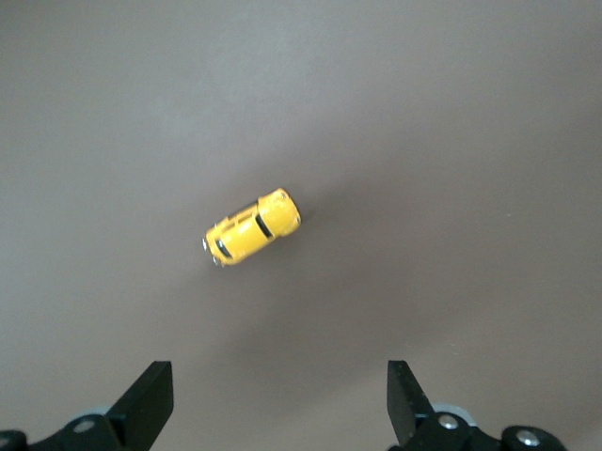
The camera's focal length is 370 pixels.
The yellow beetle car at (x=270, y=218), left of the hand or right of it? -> Left
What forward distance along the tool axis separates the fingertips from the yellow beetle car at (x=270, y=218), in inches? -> About 8.7 in
